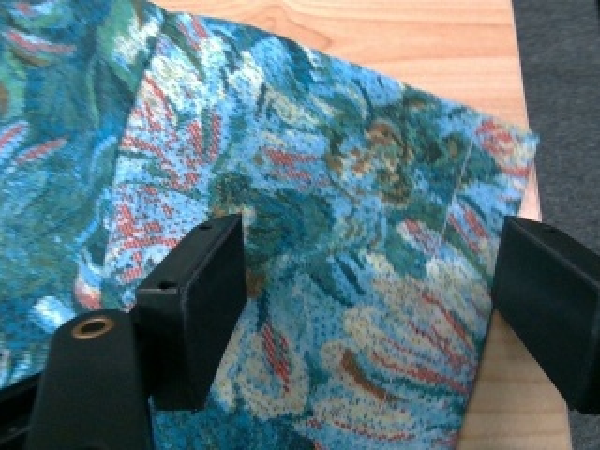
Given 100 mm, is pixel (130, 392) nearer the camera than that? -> Yes.
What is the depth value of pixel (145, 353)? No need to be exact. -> 65 mm.
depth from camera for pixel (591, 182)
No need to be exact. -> 801 mm.
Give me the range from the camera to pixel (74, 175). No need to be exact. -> 128 mm.
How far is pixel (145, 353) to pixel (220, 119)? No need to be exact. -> 76 mm.
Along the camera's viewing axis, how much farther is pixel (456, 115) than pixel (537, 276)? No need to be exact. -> 44 mm.
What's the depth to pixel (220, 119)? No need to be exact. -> 121 mm.
